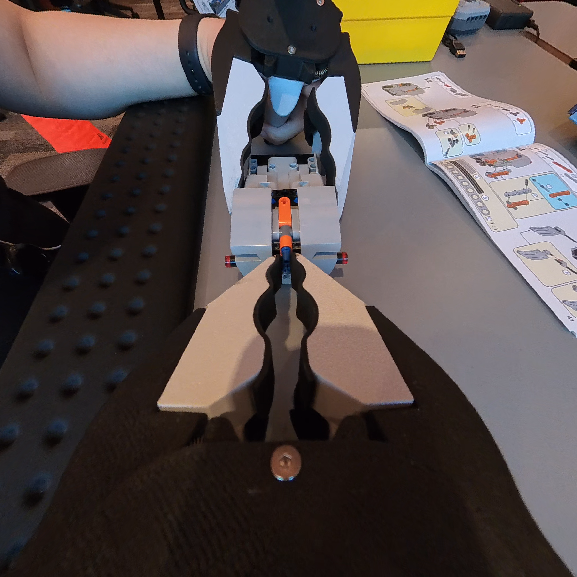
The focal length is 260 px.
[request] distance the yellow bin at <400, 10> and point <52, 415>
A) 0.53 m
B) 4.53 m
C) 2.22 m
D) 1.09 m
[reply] A) 0.53 m
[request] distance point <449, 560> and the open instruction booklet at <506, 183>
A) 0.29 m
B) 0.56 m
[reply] A) 0.29 m
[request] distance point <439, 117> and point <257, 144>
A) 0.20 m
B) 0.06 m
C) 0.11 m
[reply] A) 0.20 m
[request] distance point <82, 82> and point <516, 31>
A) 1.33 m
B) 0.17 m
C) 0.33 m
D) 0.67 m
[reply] D) 0.67 m
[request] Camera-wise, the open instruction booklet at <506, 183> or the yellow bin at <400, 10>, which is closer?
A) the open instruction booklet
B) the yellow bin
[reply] A) the open instruction booklet
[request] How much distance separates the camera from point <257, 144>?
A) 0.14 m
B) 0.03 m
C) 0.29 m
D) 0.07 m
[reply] C) 0.29 m
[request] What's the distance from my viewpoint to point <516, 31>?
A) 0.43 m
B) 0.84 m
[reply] A) 0.43 m
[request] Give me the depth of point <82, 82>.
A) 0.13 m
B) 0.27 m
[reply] B) 0.27 m
